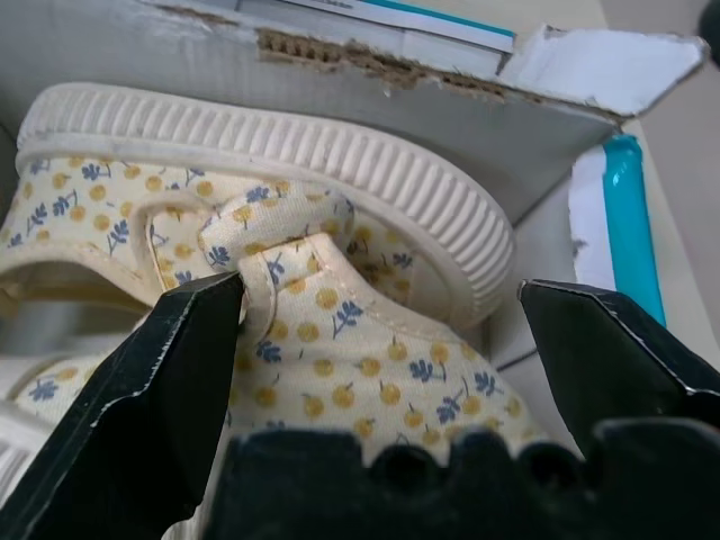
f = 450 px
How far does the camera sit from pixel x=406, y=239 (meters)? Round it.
0.13 m.
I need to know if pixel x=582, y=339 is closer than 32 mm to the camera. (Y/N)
N.
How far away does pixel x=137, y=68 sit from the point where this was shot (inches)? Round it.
5 in.
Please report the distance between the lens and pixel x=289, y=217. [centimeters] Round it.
10 cm.
